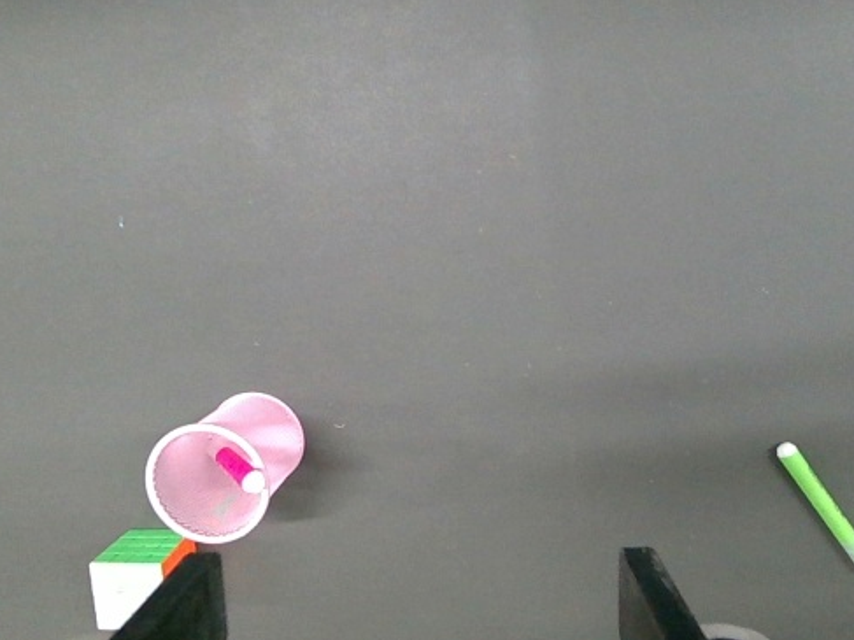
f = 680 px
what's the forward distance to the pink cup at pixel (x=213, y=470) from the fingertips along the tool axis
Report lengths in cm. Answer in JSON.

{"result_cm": 36.5}

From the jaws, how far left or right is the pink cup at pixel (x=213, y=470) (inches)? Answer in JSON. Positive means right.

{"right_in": -7.5}

